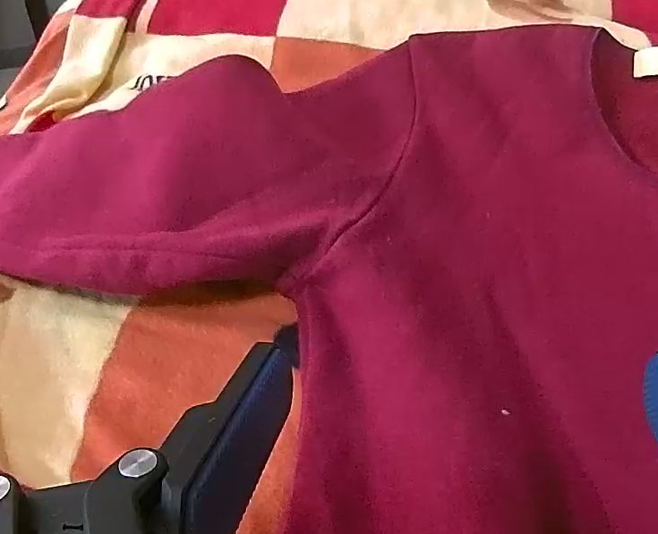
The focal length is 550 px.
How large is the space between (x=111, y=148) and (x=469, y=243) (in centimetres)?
21.1

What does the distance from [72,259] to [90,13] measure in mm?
262

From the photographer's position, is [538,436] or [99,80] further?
[99,80]

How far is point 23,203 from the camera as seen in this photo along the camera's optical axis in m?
0.288

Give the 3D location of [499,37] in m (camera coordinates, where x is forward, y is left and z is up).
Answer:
(0.298, -0.098, 0.139)

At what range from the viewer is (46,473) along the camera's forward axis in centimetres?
21.6

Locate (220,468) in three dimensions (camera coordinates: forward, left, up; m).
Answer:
(0.087, 0.019, -0.033)

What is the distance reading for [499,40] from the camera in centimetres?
29.8

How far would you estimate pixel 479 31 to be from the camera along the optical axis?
303mm

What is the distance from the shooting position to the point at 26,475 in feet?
0.702

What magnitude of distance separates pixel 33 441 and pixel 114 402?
48 mm

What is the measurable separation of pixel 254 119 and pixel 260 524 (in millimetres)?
191

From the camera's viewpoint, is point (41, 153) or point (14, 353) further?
point (41, 153)

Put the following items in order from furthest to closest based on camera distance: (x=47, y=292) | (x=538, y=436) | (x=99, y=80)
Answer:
(x=99, y=80), (x=47, y=292), (x=538, y=436)

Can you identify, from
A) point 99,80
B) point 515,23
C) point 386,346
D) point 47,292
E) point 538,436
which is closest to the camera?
point 538,436

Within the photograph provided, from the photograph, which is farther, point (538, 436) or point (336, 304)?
point (336, 304)

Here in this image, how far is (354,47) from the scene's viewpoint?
0.337 metres

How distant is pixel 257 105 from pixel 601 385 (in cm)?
21.5

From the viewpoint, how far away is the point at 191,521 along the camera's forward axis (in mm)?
75

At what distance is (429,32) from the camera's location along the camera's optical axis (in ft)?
1.009

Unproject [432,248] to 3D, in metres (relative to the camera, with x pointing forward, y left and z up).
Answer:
(0.255, -0.048, 0.009)

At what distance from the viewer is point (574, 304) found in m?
0.234

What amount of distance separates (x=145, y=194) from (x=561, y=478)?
233mm
